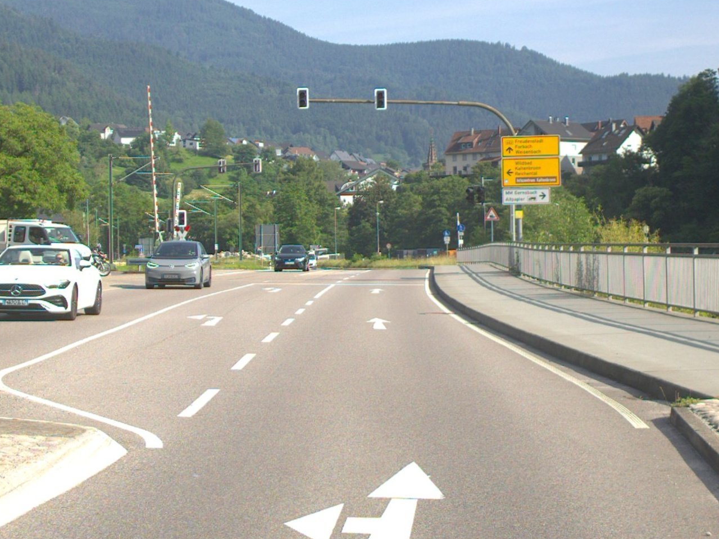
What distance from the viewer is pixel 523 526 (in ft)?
34.0

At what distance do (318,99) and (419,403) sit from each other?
5661 cm

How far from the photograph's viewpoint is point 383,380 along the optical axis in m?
20.5

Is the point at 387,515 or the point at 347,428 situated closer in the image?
the point at 387,515

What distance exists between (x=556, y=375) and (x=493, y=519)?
37.1 feet

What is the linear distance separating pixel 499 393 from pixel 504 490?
7.32 metres

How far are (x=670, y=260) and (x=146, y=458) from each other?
2348cm

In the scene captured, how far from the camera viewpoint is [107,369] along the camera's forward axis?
70.7 feet

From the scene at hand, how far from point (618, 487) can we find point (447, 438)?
9.59ft

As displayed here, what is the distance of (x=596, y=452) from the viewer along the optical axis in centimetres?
1411

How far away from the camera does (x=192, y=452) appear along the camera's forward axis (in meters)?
13.5

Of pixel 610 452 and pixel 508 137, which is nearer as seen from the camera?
pixel 610 452

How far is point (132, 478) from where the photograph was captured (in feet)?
39.5

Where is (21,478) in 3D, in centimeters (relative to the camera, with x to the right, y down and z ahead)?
(-190, 117, 1073)

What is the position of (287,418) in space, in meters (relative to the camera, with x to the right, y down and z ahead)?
(-0.60, 1.25, 16.16)

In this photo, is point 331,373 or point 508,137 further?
point 508,137

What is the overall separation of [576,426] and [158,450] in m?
3.97

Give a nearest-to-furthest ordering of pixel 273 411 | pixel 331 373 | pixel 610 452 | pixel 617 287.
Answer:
pixel 610 452 < pixel 273 411 < pixel 331 373 < pixel 617 287

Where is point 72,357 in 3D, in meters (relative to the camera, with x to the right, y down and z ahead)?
(-3.52, 1.08, 23.55)

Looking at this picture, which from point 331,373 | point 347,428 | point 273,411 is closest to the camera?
point 347,428

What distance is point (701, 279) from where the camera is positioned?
1285 inches

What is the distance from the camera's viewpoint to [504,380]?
68.5 ft

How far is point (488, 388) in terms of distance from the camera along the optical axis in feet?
65.2
